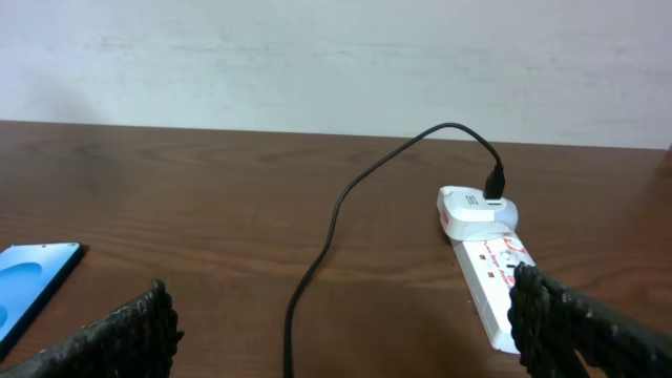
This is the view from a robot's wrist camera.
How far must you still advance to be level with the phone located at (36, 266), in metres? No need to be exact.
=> about 0.18 metres
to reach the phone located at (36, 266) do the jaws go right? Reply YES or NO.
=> NO
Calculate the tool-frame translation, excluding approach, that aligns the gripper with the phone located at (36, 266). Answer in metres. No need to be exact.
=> left: 0.28 metres and down: 0.13 metres
